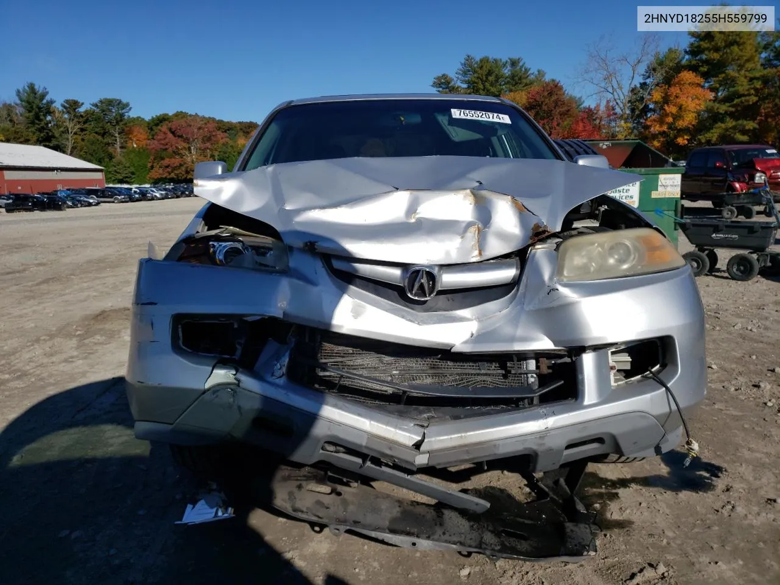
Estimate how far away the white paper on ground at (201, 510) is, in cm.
237.9
